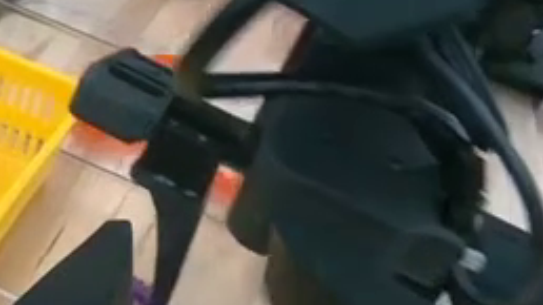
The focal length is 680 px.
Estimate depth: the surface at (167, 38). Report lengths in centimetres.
51.6 centimetres
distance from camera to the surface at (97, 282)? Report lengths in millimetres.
80 millimetres
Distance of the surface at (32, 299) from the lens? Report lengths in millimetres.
73 millimetres
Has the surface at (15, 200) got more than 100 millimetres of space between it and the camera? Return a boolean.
true
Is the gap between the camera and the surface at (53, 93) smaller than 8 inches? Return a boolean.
false
